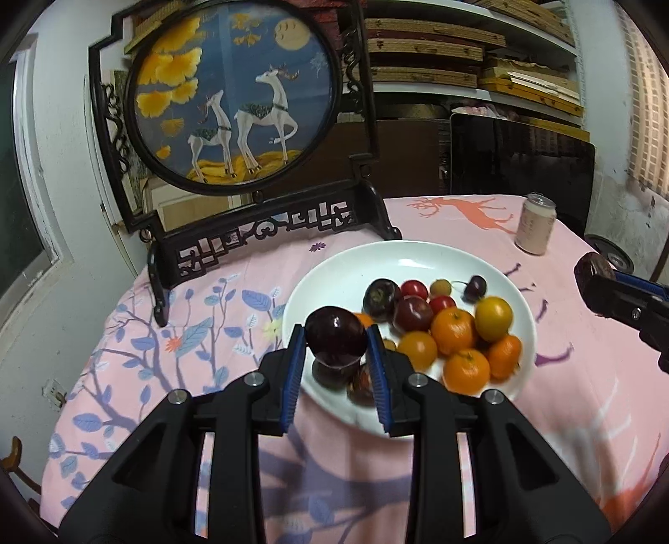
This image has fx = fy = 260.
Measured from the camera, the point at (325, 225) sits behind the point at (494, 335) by 251 millimeters.
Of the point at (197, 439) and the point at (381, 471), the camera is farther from the point at (381, 471).
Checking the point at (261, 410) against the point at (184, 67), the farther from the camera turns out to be the point at (184, 67).
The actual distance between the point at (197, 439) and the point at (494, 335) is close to 207 millimeters.
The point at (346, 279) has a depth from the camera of 312 millimeters.
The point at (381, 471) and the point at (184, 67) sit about 468 millimeters from each other.
